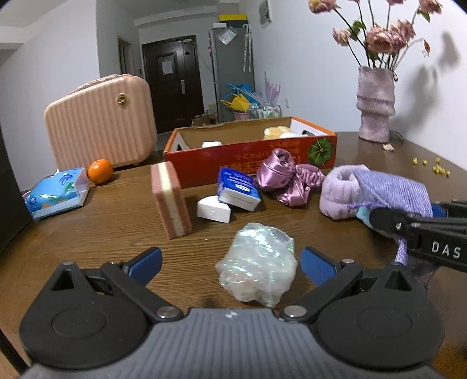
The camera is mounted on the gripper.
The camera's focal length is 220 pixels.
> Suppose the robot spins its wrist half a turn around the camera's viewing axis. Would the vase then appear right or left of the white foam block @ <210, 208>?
left
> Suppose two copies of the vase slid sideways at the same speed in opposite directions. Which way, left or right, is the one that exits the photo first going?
right
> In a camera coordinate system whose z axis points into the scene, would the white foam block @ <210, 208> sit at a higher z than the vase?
no
